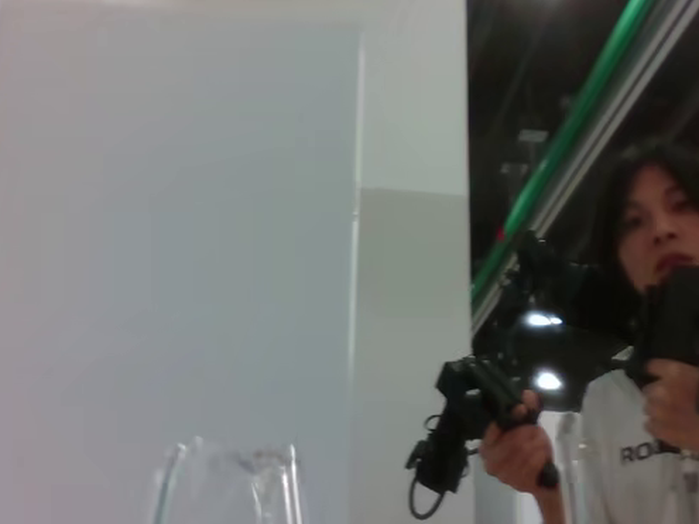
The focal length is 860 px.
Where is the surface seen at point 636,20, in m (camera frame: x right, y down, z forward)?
(1.131, -0.954, 3.428)

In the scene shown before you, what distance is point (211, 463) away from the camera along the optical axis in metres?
0.74

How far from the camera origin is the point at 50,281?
2.601 ft

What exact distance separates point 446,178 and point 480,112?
3224 mm

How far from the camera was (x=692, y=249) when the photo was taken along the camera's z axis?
1.10 m

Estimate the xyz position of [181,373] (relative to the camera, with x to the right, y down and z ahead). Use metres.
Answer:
(-0.151, 0.100, 0.774)

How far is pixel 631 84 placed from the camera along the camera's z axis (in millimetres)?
3626

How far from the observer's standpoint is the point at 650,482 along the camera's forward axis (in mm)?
994

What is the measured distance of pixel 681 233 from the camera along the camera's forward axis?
1.11 metres

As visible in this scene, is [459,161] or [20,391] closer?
[20,391]

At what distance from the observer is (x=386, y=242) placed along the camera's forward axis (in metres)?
2.13

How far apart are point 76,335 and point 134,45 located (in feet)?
1.06

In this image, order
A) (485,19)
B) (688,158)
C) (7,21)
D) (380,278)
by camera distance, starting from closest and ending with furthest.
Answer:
(7,21) < (688,158) < (380,278) < (485,19)

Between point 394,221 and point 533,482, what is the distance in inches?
49.48

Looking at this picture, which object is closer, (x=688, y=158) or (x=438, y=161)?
(x=688, y=158)

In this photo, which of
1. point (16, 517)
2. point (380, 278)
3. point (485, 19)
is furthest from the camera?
point (485, 19)

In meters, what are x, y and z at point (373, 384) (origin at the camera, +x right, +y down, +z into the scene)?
(0.056, 0.288, 2.000)

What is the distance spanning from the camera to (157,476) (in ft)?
2.42

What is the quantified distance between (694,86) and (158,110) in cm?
408.4

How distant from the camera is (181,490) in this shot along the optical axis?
0.73 meters

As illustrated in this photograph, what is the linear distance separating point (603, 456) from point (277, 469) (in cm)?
49.5

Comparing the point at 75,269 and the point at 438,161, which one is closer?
the point at 75,269

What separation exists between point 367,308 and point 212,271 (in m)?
1.27
